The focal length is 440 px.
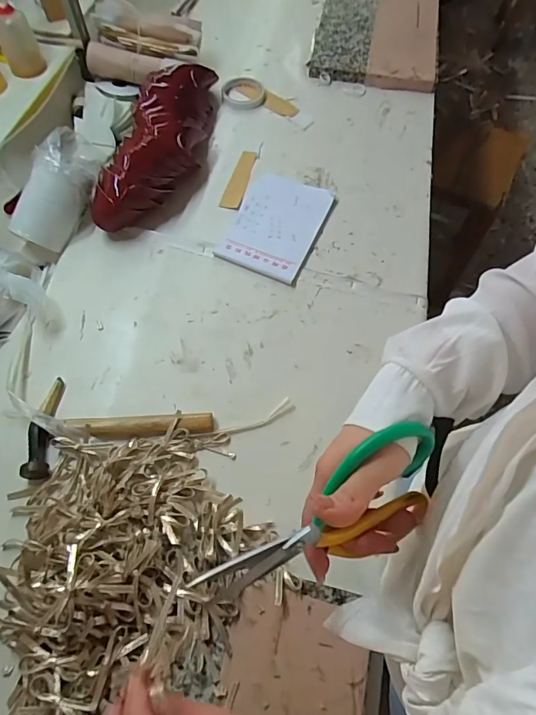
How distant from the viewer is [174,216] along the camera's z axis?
2.577 feet

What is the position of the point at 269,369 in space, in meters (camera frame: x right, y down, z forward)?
(0.002, 0.018, 0.664)

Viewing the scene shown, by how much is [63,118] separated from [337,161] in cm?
57.4

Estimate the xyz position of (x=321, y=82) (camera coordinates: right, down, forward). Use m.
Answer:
(0.122, -0.627, 0.993)

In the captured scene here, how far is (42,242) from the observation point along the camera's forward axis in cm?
71.8

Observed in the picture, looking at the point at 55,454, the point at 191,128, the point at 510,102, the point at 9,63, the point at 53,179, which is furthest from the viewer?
the point at 510,102

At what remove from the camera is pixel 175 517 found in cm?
53.7

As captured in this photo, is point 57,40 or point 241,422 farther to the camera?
point 57,40

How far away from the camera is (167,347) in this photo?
0.669 metres

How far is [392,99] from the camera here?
37.20 inches

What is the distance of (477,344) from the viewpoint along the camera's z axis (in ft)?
1.085

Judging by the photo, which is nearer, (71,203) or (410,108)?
(71,203)

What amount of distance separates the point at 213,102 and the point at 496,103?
69.41 inches

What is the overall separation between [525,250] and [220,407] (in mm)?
1634

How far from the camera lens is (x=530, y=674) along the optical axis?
194 millimetres

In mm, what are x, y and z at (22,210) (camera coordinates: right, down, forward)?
(-394, -236, 699)

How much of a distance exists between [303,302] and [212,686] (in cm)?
51.0

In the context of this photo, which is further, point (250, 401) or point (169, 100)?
point (169, 100)

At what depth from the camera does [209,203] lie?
802 millimetres

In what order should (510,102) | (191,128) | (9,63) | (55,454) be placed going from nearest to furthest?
(55,454) → (191,128) → (9,63) → (510,102)

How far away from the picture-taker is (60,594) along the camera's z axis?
17.86 inches

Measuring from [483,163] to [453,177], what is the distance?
0.416 feet

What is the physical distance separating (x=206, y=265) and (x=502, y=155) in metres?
0.996
